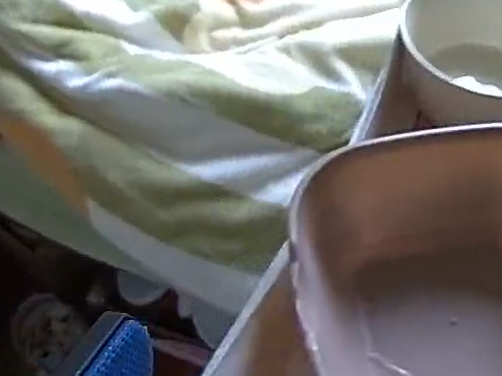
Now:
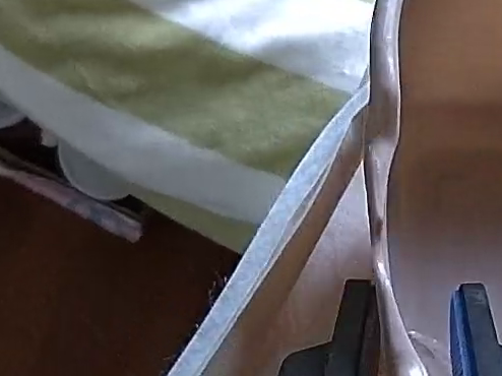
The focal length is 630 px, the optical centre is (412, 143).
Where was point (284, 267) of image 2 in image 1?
[277, 290]
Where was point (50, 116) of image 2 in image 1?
[179, 276]
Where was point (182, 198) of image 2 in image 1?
hidden
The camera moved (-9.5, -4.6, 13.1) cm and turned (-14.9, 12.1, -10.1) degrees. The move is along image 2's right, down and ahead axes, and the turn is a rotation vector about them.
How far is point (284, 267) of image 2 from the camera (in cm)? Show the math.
In image 1: (277, 290)
Lens distortion: too large to triangulate
Depth by eye ≈ 12.8 cm
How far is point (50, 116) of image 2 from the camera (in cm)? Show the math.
In image 1: (179, 276)
Lens distortion: too large to triangulate
Depth by eye ≈ 38.7 cm
